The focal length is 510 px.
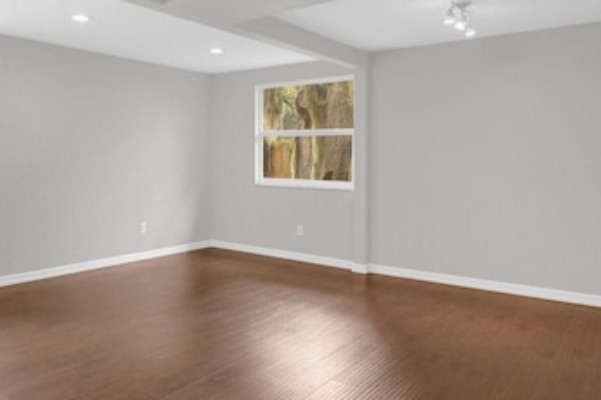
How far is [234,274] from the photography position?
5.61 meters

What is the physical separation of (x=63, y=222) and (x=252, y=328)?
261cm

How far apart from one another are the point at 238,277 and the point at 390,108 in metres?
2.47

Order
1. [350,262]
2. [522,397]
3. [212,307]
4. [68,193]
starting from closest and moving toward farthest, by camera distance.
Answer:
[522,397]
[212,307]
[68,193]
[350,262]

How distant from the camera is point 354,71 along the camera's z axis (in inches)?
231

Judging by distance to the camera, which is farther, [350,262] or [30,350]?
[350,262]

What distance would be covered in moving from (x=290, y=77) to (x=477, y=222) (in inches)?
109

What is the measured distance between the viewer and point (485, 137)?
17.3ft

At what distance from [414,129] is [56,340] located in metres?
4.05

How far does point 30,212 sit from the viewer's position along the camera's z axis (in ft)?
15.8

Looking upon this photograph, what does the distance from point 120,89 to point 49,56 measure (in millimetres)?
967

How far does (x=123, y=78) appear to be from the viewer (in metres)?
5.74

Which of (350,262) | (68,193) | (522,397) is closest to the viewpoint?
(522,397)

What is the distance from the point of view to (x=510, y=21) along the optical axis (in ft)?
15.1

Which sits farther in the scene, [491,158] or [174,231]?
[174,231]

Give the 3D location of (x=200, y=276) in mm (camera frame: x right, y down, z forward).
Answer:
(-1110, 821, 5453)

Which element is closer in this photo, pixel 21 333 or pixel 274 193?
pixel 21 333

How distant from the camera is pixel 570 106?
193 inches

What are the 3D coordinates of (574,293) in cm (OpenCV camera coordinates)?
(233, 80, 501)

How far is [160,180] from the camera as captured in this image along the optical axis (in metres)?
6.36

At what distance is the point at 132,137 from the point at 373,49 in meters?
2.95

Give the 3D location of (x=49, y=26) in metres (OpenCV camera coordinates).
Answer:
(-2.27, -1.57, 4.22)

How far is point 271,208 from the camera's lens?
265 inches
